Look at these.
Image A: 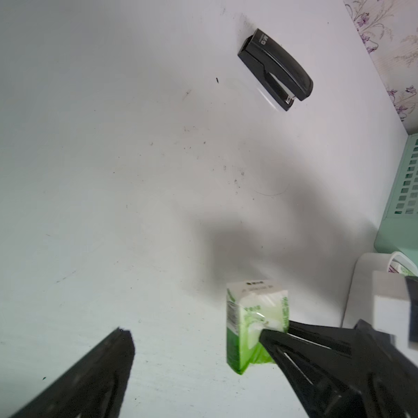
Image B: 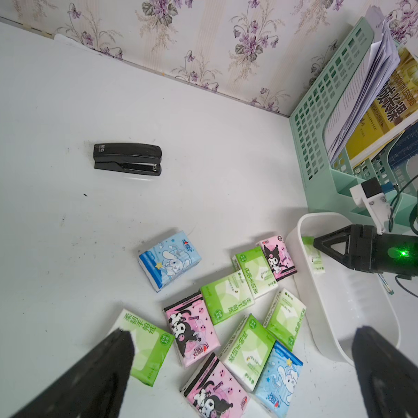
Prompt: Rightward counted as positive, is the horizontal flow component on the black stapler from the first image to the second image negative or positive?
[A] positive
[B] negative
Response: [B] negative

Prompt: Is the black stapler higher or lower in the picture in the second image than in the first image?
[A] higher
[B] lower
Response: [B] lower

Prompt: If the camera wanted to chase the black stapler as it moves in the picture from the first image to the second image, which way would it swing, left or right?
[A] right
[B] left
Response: [B] left

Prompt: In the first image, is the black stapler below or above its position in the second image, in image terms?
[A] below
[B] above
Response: [B] above

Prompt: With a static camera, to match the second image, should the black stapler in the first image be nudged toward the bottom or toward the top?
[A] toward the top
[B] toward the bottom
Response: [B] toward the bottom

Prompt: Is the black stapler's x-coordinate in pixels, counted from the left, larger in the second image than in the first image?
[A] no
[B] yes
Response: [A] no

